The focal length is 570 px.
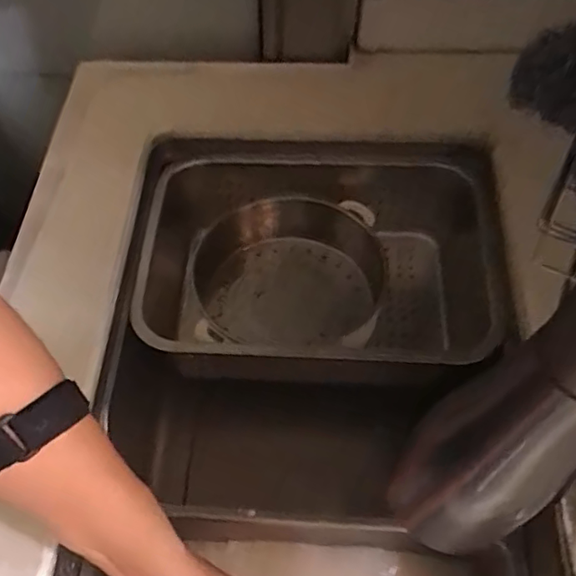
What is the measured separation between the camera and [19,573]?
353 mm

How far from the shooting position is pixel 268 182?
69.7 centimetres

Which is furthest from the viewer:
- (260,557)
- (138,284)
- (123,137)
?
(123,137)

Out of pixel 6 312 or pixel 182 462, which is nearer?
pixel 6 312

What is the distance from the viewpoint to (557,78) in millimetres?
252

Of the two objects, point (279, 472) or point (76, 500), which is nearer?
point (76, 500)

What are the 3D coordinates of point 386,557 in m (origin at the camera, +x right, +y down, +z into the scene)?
(0.087, 0.243, 0.480)

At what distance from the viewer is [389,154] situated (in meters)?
0.685

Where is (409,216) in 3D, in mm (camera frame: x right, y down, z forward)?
(141, -76, 725)

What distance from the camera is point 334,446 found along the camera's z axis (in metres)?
0.675

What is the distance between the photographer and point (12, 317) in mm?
306

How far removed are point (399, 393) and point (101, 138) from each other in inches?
16.84

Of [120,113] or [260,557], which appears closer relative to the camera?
[260,557]

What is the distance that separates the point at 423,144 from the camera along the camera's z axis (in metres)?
0.680

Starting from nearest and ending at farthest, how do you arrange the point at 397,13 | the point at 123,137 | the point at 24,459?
the point at 24,459, the point at 123,137, the point at 397,13

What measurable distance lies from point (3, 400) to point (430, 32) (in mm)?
649

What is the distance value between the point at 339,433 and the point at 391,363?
0.599ft

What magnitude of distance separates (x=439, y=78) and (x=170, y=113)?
32.2 cm

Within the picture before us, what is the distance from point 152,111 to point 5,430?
1.520ft

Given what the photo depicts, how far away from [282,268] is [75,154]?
26.4cm

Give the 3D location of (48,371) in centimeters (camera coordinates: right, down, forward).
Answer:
(-13.9, 5.0, 31.5)

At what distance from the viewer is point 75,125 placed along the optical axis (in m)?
0.656

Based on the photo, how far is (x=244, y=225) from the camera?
0.665 metres
